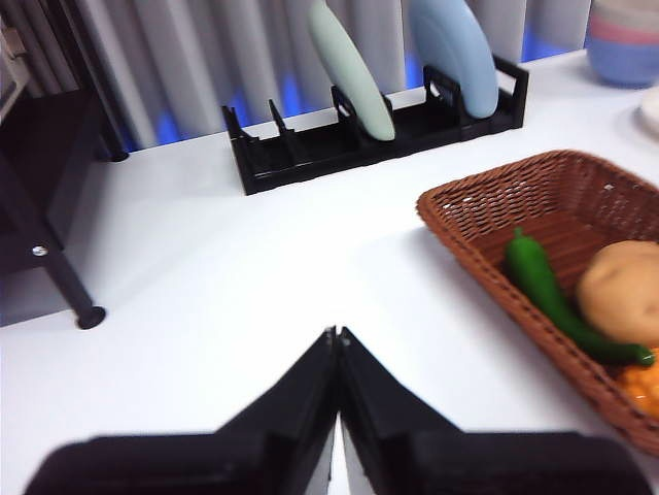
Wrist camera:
**What's the camera's distance to the basket @ (x=493, y=195)?
(A) 988mm
(B) 2102mm
(C) 464mm**
C

**What depth would a depth sensor at the camera report for the potato @ (x=623, y=288)?
(A) 493mm
(B) 309mm**
B

**Do you think the surface at (x=139, y=389) or the surface at (x=29, y=53) is closer to the camera?
(A) the surface at (x=29, y=53)
(B) the surface at (x=139, y=389)**
B

**How long would a straight line from the potato @ (x=623, y=288) to the cucumber @ (x=552, y=295) be?
(A) 104mm
(B) 55mm**
B

**how far away is the basket @ (x=493, y=195) from the surface at (x=139, y=389)
(A) 149mm
(B) 367mm
(C) 234mm
(D) 575mm**
B

**Check: the cucumber @ (x=552, y=295) nearer than 700mm to camera?
(A) Yes
(B) No**
A

**From the camera, how far is the surface at (x=242, y=90)?
(A) 306mm
(B) 786mm
(C) 491mm**
B

**Would you say the surface at (x=487, y=204) sits under 800mm away from the camera?
(A) No
(B) Yes**
B

